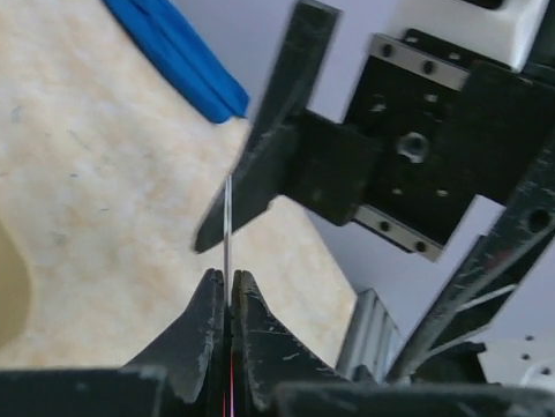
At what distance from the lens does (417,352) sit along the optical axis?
183 mm

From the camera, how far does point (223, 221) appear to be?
212mm

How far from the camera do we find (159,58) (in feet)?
1.849

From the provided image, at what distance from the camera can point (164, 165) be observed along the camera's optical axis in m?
0.477

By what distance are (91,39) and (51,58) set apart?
0.269 ft

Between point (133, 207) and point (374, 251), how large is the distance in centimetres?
50.1

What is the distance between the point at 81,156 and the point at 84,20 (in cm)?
18.6

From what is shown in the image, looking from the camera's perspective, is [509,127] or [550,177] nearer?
[550,177]

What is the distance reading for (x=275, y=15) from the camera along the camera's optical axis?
2.481 feet

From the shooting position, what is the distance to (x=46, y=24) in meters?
0.424

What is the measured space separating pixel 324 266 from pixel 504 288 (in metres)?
0.496

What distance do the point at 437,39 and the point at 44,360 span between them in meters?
0.257

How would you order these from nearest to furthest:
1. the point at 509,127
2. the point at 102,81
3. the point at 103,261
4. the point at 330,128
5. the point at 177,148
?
the point at 509,127
the point at 330,128
the point at 103,261
the point at 102,81
the point at 177,148

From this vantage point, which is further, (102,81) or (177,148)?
(177,148)

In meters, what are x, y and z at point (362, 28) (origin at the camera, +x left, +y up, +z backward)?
(-0.119, 0.257, -0.730)

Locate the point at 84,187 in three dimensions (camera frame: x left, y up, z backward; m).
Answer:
(0.146, 0.016, -0.363)

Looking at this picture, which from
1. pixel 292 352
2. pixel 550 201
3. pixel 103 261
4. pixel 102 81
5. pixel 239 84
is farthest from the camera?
pixel 239 84

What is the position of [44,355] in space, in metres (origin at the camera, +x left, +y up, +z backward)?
(0.131, -0.083, -0.267)

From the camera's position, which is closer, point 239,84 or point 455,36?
point 455,36

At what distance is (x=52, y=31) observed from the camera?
42.6cm

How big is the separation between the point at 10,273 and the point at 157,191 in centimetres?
21.3

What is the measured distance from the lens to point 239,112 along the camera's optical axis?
0.694 meters

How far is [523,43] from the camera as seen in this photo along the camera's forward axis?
0.209 metres
